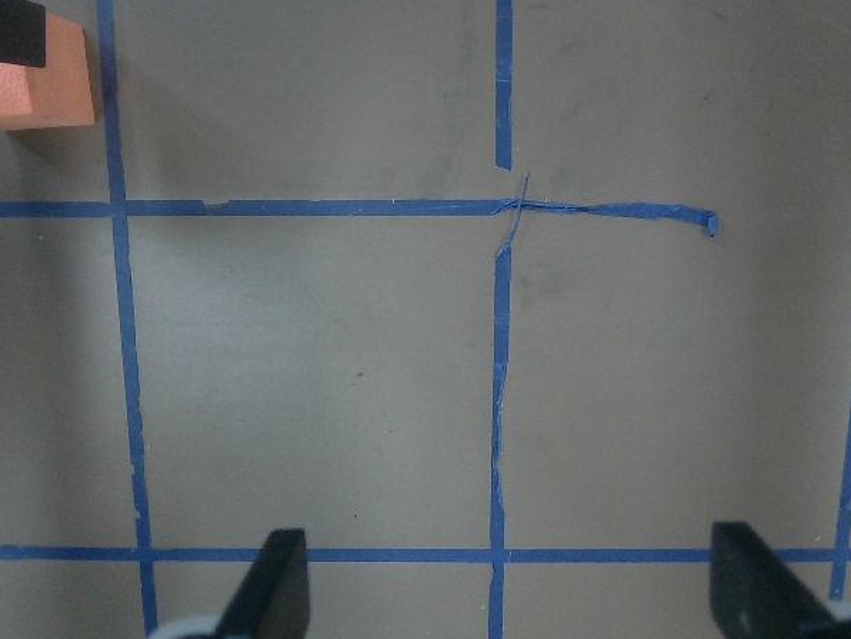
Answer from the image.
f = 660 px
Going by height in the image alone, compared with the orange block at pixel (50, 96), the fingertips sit lower.
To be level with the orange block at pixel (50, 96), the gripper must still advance 23cm.
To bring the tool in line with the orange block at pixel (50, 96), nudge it left.
